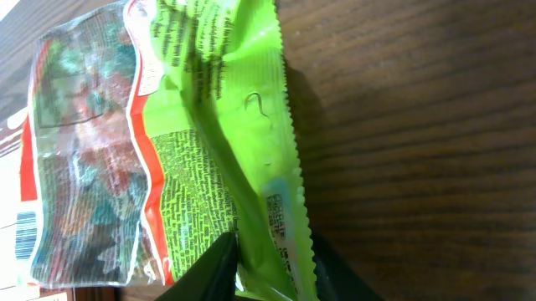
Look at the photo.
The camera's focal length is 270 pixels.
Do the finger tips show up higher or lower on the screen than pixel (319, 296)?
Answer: In the picture, the finger tips appear higher than pixel (319, 296).
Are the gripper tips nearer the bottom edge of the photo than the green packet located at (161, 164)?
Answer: Yep.
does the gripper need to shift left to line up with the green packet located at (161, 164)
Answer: yep
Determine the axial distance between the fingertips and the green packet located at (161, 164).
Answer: Roughly 2.6 centimeters ahead of the tips.
